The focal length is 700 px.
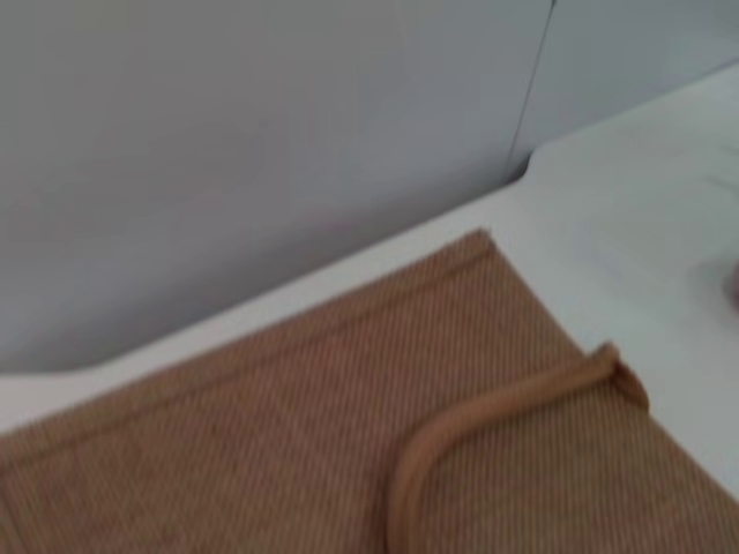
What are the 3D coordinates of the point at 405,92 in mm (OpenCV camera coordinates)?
(24, -102, 382)

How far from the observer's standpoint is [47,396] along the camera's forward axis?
0.31m

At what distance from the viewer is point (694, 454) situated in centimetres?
31.0

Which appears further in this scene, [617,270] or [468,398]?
[617,270]

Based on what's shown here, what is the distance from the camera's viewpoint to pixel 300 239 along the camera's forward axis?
39.0 centimetres

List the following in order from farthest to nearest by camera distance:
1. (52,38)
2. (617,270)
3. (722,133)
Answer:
1. (722,133)
2. (617,270)
3. (52,38)

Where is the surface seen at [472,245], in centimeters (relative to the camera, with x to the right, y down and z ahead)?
(5.7, -1.8, 36.1)

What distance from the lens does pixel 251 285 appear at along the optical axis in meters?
0.39

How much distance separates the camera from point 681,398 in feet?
1.09

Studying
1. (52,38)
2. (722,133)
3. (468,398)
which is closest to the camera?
(52,38)

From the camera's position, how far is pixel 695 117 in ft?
1.83

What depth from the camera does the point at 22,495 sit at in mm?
256

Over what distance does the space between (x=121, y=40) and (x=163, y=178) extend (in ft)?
0.21

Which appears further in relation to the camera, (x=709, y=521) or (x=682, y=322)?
(x=682, y=322)

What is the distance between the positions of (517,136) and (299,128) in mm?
191

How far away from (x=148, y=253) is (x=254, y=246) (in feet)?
0.19

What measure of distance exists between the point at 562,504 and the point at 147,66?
0.783 feet

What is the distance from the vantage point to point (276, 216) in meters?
0.37

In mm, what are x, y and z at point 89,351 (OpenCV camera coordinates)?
(-132, 35, 345)

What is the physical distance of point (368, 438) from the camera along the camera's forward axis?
0.29 meters

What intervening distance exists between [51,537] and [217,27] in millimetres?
202

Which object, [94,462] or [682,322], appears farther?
[682,322]
